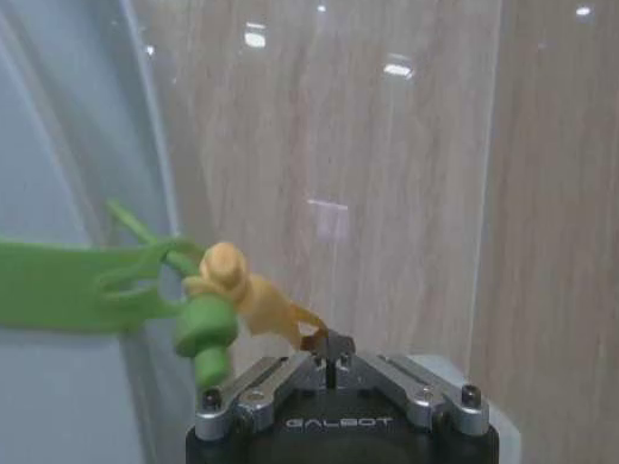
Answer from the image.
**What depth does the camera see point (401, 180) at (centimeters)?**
61.6 centimeters.

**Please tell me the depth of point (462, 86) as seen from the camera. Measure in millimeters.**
611 millimeters.

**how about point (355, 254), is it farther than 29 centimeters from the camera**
Yes.

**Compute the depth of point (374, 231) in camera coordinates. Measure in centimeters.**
62.0 centimeters.

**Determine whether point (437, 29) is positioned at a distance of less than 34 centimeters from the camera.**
No.

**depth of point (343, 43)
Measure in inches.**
24.3 inches.

